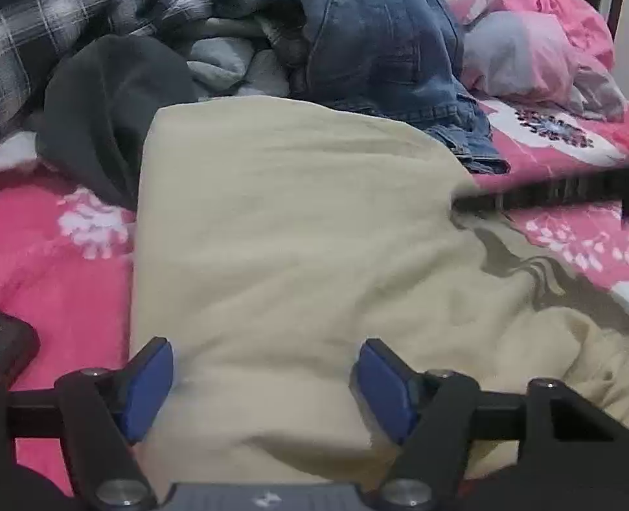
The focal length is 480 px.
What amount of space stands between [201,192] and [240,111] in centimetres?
8.4

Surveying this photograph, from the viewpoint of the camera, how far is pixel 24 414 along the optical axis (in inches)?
3.15

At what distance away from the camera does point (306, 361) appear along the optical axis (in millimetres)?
151

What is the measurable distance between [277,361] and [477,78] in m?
0.65

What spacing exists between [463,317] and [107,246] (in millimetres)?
179

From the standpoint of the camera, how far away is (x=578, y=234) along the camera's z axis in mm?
363

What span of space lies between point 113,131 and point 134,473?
26.2 centimetres

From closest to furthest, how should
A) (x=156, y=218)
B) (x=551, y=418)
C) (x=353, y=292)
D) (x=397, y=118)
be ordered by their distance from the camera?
1. (x=551, y=418)
2. (x=353, y=292)
3. (x=156, y=218)
4. (x=397, y=118)

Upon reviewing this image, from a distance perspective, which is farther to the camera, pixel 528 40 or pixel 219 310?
pixel 528 40

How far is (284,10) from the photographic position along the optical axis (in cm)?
36.2

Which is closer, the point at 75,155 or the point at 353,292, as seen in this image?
the point at 353,292

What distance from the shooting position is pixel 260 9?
1.216 ft

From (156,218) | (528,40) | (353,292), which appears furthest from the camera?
(528,40)

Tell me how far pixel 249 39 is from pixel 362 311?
30.7cm

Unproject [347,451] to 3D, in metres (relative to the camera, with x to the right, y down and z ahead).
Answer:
(0.011, 0.057, 0.133)

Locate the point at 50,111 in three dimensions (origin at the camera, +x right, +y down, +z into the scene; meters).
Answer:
(-0.175, -0.096, 0.279)

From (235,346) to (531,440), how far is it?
0.10 meters

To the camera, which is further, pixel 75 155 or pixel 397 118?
pixel 397 118

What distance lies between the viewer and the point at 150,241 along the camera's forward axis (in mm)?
190

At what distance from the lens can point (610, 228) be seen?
38.5 centimetres

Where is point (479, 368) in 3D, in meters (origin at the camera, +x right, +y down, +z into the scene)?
(0.058, 0.040, 0.160)

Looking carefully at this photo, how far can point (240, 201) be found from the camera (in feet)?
0.71

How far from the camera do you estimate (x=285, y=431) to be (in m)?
0.13
